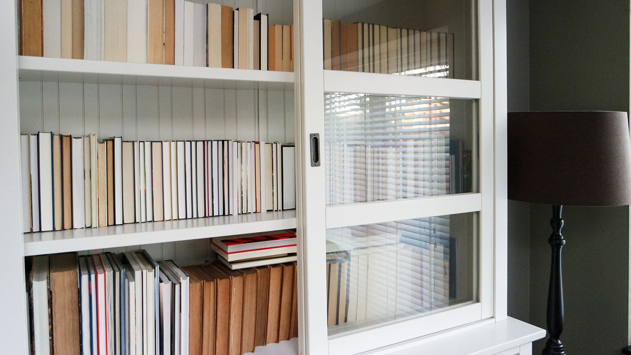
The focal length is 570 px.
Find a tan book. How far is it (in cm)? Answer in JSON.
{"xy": [57, 184], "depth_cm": 126.8}
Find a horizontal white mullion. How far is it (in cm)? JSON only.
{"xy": [400, 85], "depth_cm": 148.8}
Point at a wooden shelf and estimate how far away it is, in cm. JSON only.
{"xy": [148, 74], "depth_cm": 125.4}
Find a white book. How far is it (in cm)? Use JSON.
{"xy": [45, 179], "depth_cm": 124.9}
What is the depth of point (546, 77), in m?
2.164
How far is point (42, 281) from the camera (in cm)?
121.9
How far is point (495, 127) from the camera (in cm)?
164.7
